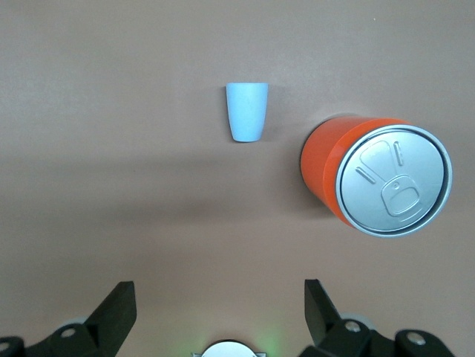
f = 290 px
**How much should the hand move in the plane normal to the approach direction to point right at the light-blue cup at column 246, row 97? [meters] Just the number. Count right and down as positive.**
[+0.027, -0.164]

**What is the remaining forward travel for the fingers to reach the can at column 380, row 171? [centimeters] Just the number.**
24.1

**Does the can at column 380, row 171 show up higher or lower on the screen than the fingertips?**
higher

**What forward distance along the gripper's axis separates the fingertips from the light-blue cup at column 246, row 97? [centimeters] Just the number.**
36.5

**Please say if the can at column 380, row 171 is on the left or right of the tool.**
right

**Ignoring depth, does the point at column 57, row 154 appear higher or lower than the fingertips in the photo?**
higher

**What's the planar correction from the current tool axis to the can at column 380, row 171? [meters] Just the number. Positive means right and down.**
[+0.210, -0.043]

